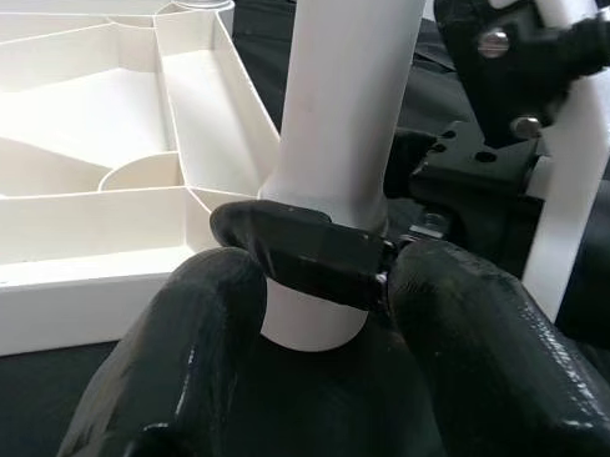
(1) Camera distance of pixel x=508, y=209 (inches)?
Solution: Around 5.3 inches
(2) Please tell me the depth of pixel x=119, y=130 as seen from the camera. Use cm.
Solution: Around 29.0 centimeters
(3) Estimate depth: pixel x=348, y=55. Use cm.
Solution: Around 13.7 centimeters
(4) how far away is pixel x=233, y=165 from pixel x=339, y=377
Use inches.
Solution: Around 5.3 inches
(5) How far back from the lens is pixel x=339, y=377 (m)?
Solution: Around 0.176 meters
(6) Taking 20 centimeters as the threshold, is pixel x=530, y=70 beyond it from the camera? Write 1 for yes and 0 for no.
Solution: 0
